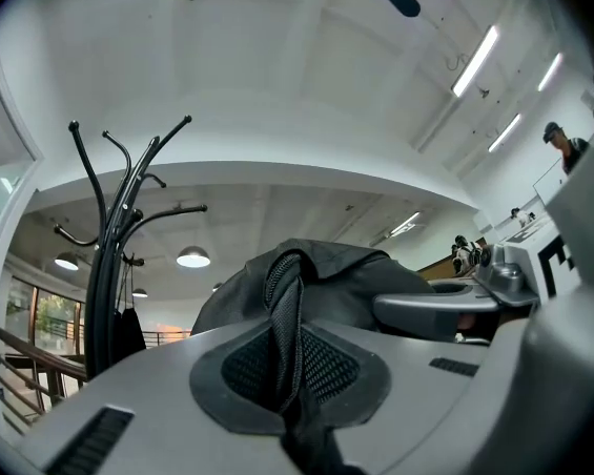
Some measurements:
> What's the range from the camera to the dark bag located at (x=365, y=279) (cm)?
14.4 centimeters
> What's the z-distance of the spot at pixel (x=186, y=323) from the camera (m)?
4.309 meters
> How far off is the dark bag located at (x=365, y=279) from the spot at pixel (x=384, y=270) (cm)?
2.2 centimeters
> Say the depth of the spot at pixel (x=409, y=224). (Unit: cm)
478.8 centimeters
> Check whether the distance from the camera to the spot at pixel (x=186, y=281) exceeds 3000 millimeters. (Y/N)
Y
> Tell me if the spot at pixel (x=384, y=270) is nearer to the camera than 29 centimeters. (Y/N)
Y
